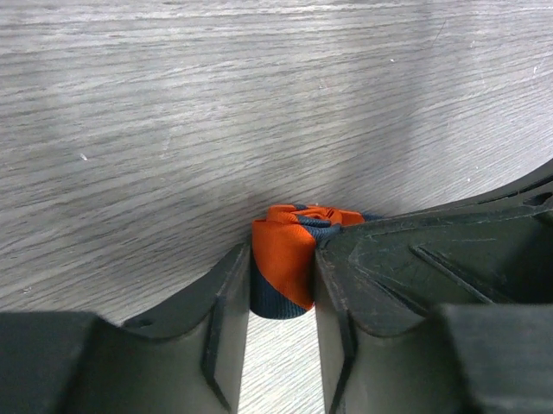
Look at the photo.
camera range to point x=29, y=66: 0.098 m.
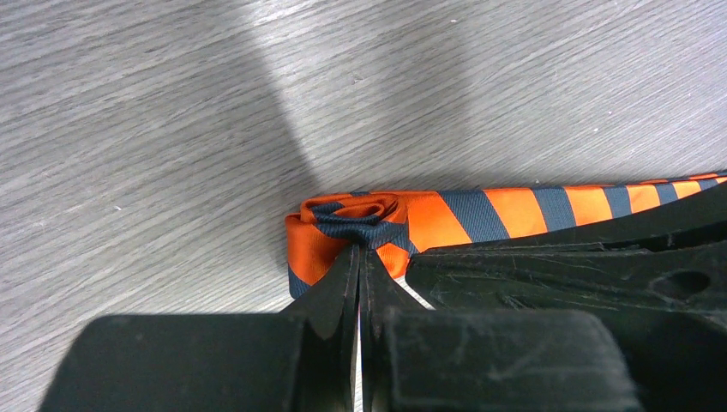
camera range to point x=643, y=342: 0.087 m.
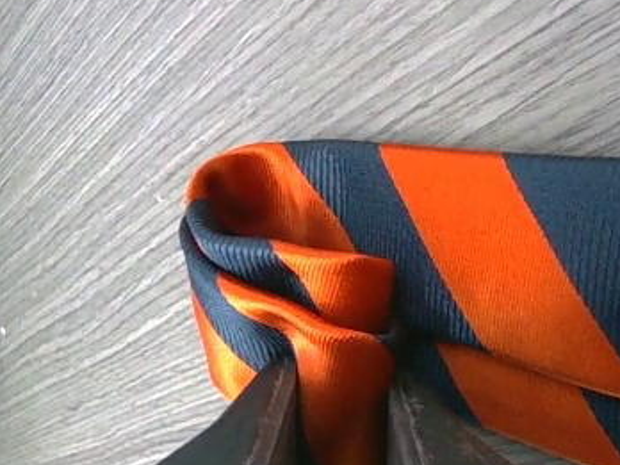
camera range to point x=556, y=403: 0.122 m.
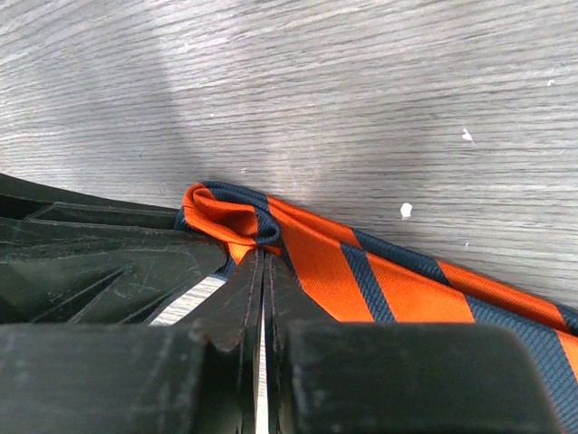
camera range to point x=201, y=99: 0.144 m.
